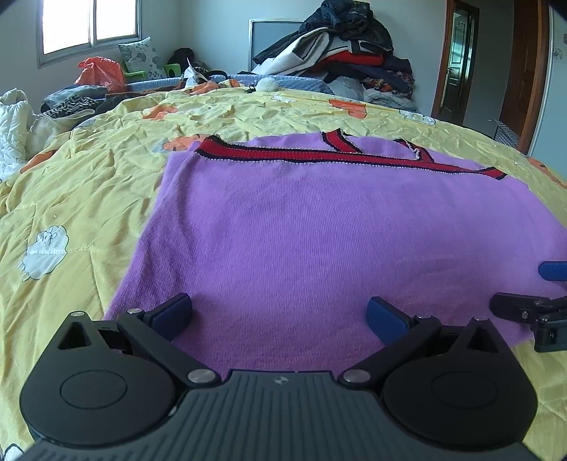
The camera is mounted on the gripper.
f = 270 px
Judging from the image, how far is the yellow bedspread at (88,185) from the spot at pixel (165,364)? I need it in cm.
approx 27.7 cm
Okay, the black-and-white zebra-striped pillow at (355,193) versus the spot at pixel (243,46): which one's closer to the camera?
I'd need a view that shows the black-and-white zebra-striped pillow, and this one doesn't.
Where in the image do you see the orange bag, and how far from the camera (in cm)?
(99,73), 93.4 cm
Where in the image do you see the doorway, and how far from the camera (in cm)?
(458,60), 266.0 cm
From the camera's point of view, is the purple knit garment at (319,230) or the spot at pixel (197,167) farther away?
The spot at pixel (197,167), it's more distant.
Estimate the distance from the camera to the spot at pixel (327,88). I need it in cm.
It's about 87.6 cm away.
